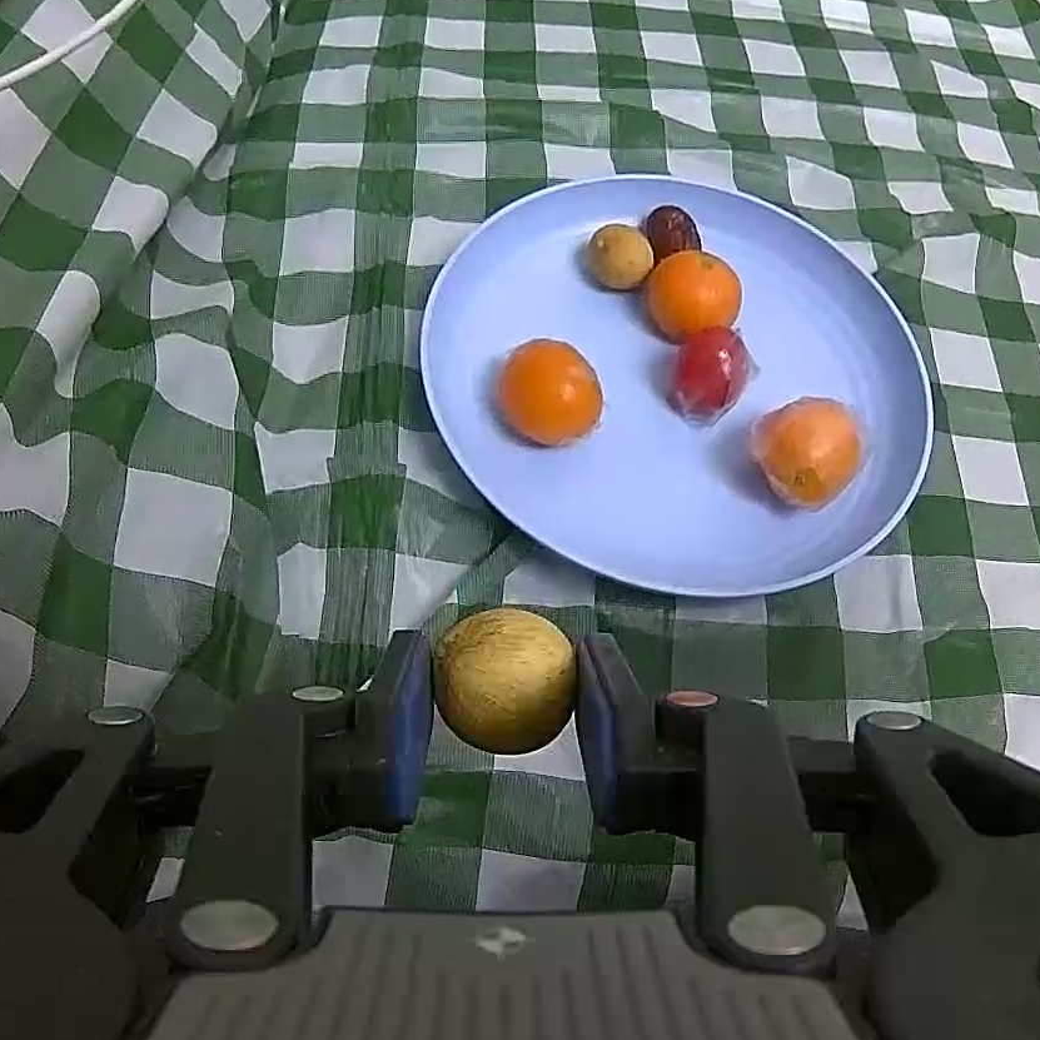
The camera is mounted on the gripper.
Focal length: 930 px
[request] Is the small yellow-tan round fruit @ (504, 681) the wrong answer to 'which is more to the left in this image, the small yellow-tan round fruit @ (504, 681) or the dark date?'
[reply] no
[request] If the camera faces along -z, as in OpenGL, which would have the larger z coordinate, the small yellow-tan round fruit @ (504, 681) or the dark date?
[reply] the small yellow-tan round fruit
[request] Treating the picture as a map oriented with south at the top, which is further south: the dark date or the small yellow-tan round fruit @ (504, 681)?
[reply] the dark date
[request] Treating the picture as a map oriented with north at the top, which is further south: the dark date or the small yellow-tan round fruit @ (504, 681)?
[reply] the small yellow-tan round fruit
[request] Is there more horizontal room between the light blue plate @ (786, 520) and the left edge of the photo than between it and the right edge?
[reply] yes
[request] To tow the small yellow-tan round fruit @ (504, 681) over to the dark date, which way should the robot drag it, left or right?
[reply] right
